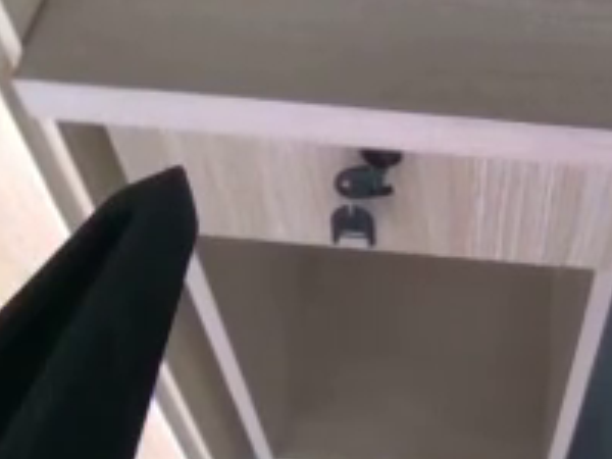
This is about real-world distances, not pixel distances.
Report the point-to-point distance between pixel [506, 390] and pixel [451, 179]. No need to be exact. Spell it out.
Answer: fifty-four centimetres
Estimate the distance between the camera and pixel [68, 365]. No need to be exact. Spell it out.
Answer: ten centimetres
Between pixel [506, 390] and pixel [451, 179], which is at greater depth?
Answer: pixel [506, 390]
dist pixel [527, 292] to pixel [576, 172]? No need to be exact. Spell it out.
Answer: fifty-eight centimetres
What's the distance between pixel [273, 4] and pixel [561, 123]? No need to be exact. Spell it out.
Answer: sixteen centimetres
